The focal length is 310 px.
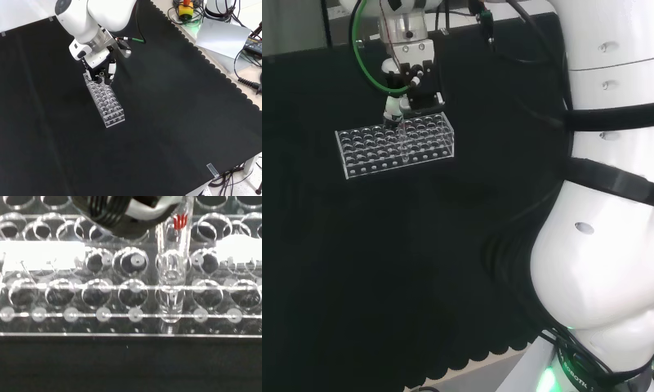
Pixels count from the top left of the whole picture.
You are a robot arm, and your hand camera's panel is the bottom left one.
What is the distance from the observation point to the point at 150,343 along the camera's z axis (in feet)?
0.722

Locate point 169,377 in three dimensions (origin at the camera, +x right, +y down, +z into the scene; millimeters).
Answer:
(26, 57, 208)

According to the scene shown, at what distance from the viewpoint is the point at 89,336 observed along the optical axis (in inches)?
8.86

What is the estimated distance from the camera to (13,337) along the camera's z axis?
0.750 ft

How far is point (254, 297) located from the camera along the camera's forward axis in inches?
8.90

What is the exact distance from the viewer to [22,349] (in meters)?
0.224

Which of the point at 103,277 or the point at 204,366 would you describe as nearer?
the point at 204,366

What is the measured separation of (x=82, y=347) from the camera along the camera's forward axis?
22.2 cm

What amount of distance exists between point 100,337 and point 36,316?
0.052 metres

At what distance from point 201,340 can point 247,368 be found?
3.5 cm

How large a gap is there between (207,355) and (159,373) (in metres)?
0.036

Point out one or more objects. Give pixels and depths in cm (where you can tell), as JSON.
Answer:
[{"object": "rack", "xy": [78, 300], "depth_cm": 23.5}, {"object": "clear test tube", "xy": [172, 275]}]

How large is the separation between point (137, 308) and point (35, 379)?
8.6 centimetres

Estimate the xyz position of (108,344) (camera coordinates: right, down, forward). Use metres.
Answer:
(-0.016, 0.036, 0.222)

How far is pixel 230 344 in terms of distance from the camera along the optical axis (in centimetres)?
21.7

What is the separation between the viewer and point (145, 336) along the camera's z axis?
0.730 feet
